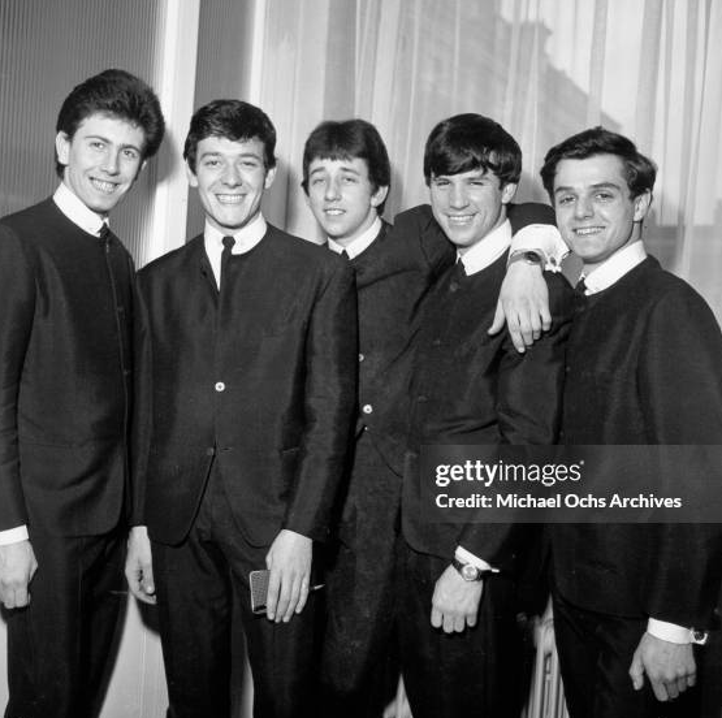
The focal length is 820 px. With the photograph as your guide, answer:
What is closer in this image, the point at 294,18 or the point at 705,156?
the point at 705,156

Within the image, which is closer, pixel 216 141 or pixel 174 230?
pixel 216 141

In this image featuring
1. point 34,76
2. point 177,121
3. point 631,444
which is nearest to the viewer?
point 631,444

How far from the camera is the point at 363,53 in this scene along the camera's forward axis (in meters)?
2.59

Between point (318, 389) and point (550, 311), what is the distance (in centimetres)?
49

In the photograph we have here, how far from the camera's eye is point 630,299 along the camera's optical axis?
1.58m

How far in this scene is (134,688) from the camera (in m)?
2.32

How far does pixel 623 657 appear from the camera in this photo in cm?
154

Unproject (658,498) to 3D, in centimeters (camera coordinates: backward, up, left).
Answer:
(-149, -25, -53)

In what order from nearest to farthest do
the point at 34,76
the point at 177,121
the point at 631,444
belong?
1. the point at 631,444
2. the point at 34,76
3. the point at 177,121

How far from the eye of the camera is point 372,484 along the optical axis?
1894 mm

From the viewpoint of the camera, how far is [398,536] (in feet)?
6.23

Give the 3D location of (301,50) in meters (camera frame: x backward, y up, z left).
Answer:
(-2.67, 1.01, 0.19)

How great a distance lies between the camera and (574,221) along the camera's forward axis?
66.5 inches

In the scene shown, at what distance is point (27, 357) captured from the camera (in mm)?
1628

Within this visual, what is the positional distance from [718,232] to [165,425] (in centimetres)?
155

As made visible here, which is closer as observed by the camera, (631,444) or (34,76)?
(631,444)

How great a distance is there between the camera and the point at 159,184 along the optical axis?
2.44m

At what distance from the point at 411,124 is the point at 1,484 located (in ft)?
5.28

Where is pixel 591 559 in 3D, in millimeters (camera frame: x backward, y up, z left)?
(-1590, -385, -441)

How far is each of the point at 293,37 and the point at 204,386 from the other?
58.6 inches

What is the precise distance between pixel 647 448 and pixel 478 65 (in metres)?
1.41

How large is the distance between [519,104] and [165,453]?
1.46 meters
